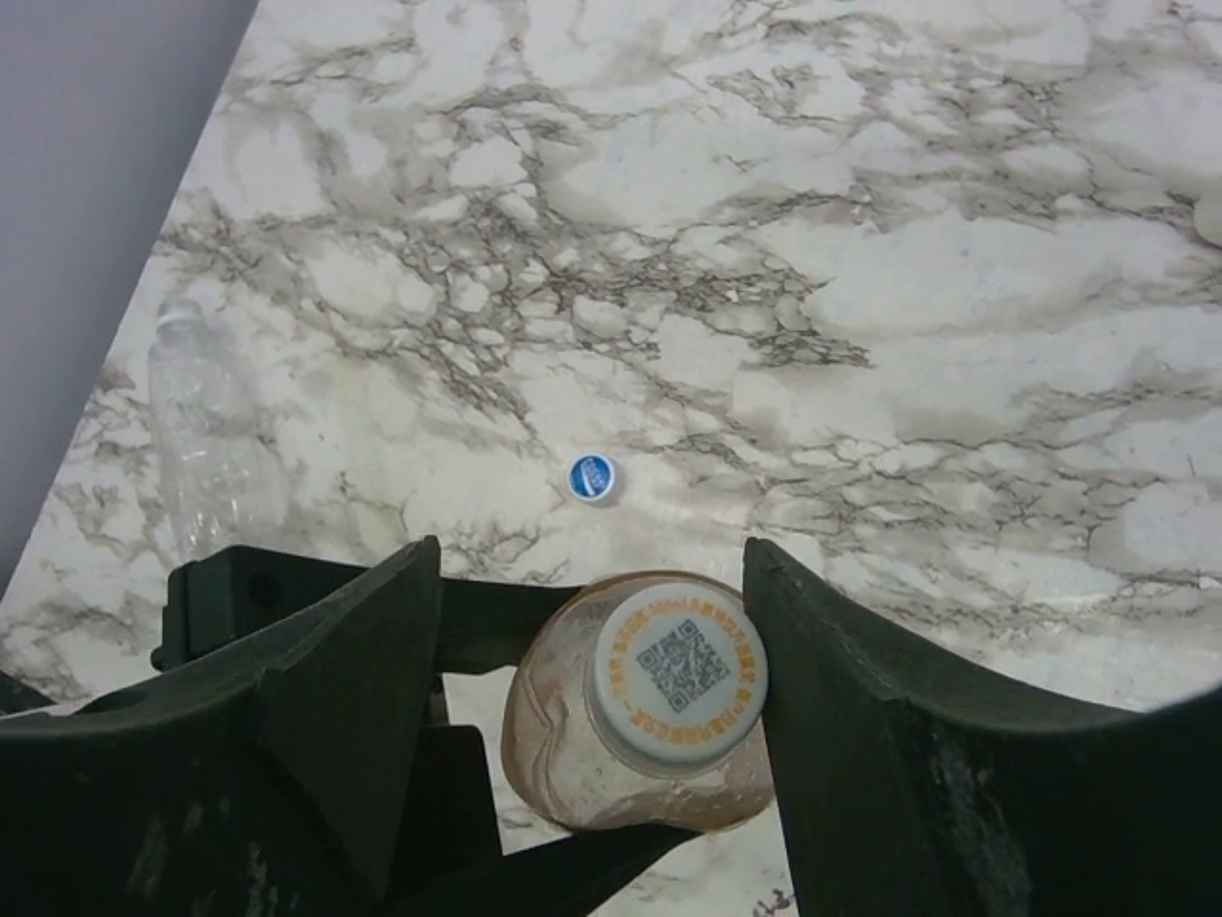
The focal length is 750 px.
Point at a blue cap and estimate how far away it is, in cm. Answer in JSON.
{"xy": [594, 476], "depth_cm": 43.4}
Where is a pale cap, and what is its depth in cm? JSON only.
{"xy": [680, 673], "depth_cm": 12.2}
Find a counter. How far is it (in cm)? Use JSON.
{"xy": [953, 232], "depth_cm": 42.1}
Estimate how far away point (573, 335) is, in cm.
47.3
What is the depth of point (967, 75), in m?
0.44
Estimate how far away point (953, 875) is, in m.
0.06
